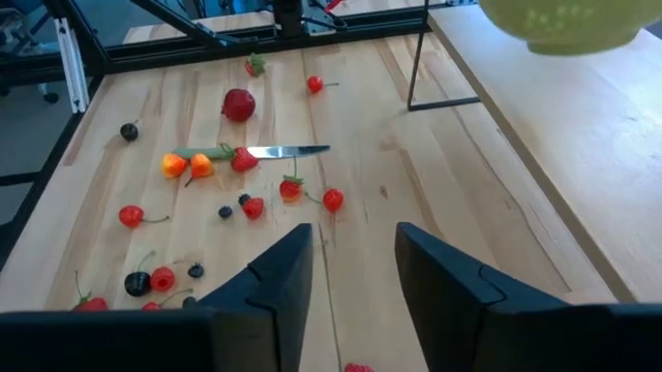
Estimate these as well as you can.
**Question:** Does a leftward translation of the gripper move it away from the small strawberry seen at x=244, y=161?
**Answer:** No

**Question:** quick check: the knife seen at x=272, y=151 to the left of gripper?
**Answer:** Yes

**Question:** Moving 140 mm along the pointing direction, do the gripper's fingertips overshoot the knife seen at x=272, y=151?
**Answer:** No

